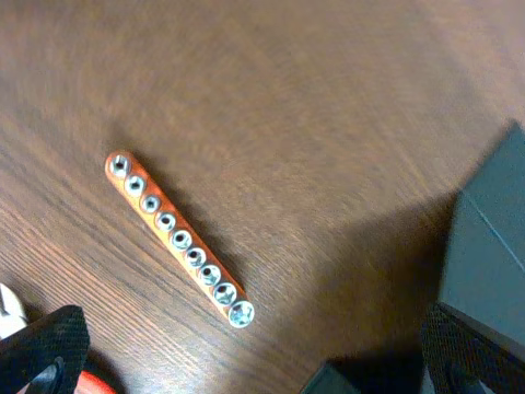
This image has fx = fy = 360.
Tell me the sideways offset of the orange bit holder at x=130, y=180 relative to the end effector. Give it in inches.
Left 2.6in
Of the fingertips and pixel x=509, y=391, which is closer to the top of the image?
The fingertips
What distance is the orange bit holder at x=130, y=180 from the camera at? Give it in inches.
7.4in
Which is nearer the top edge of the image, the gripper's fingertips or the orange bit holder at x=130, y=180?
The orange bit holder at x=130, y=180
